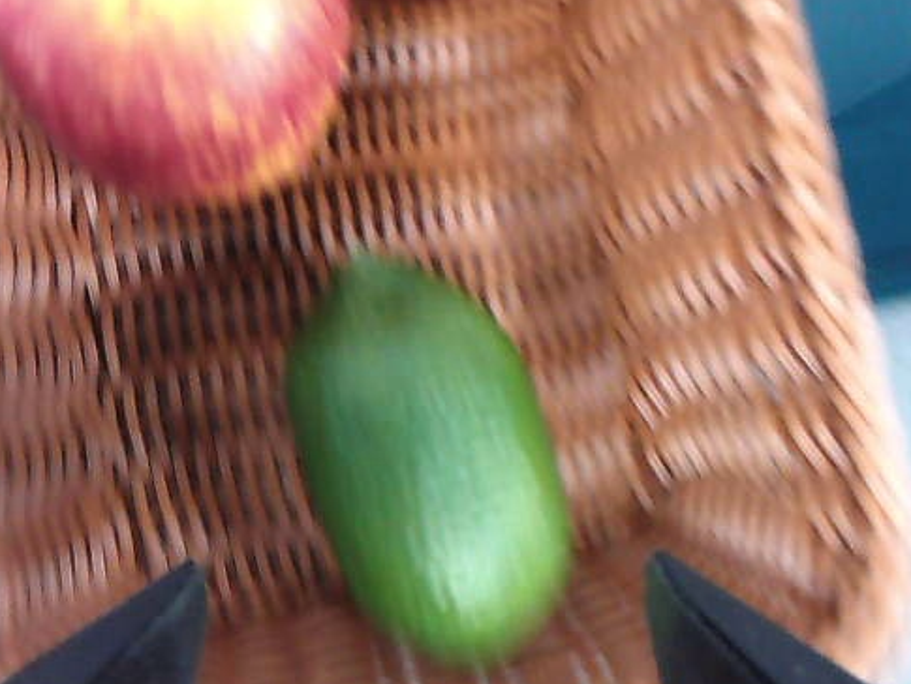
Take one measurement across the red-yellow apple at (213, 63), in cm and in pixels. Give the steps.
True size ≈ 6.5 cm
Endpoints: (0, 63), (346, 63)
Size in the image = 346 - 0 = 346 px
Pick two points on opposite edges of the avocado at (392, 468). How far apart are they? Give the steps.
True size ≈ 5.2 cm
Endpoints: (310, 495), (544, 420)
Size in the image = sqrt((544 - 310)^2 + (495 - 420)^2) = 246 px
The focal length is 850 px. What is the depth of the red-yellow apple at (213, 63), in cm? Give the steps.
Depth = focal length * true size / size in the image = 850 * 6.5 / 346 = 16.0 cm
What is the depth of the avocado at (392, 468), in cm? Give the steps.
Depth = focal length * true size / size in the image = 850 * 5.2 / 246 = 18.0 cm
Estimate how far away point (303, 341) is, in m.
0.181
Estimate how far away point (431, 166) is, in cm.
22.1
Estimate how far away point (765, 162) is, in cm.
17.6
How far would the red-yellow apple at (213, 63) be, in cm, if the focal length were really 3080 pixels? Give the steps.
Depth = focal length * true size / size in the image = 3080 * 6.5 / 346 = 57.9 cm
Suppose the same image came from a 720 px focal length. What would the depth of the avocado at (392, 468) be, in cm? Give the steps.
Depth = focal length * true size / size in the image = 720 * 5.2 / 246 = 15.2 cm
